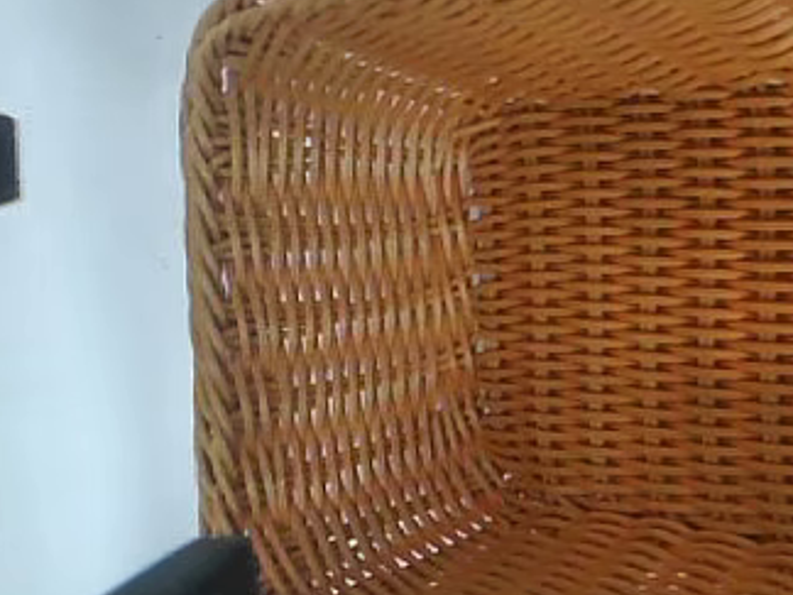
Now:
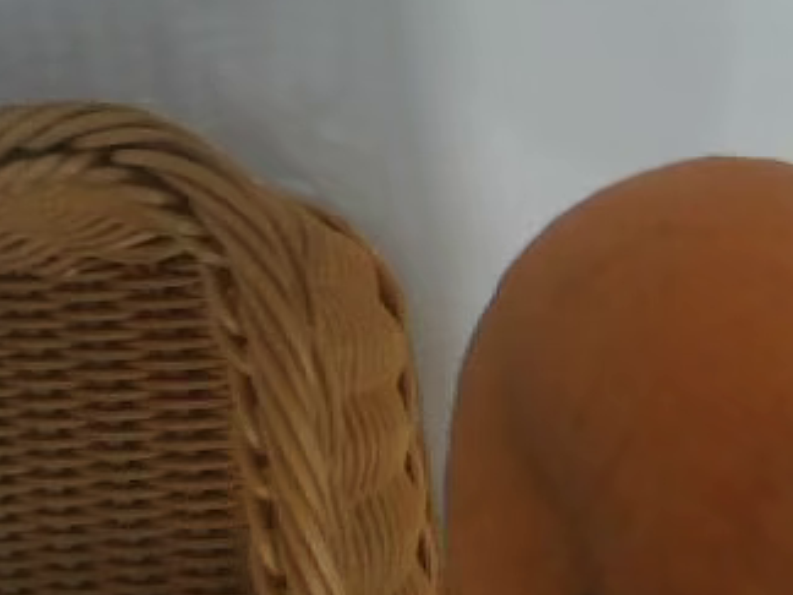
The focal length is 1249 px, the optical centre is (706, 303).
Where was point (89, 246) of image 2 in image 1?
out of view
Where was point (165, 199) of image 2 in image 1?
out of view
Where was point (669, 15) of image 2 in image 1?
out of view
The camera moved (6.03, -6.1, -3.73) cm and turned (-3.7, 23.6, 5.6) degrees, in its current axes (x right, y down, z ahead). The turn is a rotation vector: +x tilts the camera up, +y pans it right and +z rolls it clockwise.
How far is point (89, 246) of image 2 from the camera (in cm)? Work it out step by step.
Same point in image 1: out of view, so can't triangulate
Estimated depth ≈ 30.5 cm
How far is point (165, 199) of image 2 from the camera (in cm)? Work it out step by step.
Same point in image 1: out of view, so can't triangulate
Estimated depth ≈ 21.4 cm
